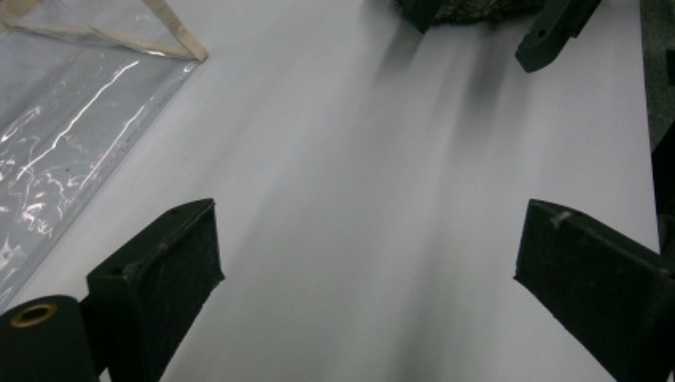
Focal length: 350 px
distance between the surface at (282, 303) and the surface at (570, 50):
25cm
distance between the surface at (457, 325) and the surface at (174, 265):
13cm
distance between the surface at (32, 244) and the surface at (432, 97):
25cm
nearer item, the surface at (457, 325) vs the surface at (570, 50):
the surface at (457, 325)
